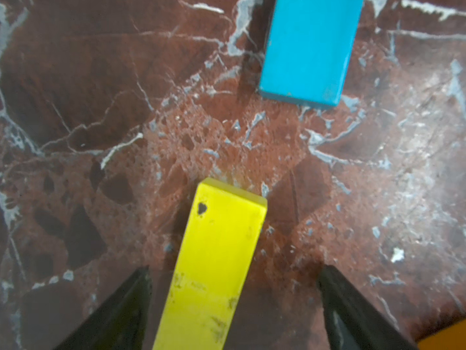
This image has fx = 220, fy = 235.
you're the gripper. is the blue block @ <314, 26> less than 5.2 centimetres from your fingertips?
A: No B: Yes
A
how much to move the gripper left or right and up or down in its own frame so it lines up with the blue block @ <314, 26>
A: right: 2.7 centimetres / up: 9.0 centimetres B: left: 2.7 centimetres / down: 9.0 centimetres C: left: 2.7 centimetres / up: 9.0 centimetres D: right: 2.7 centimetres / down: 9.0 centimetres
A
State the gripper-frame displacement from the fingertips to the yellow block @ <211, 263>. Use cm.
Left: 1.0 centimetres / up: 0.9 centimetres / back: 0.1 centimetres
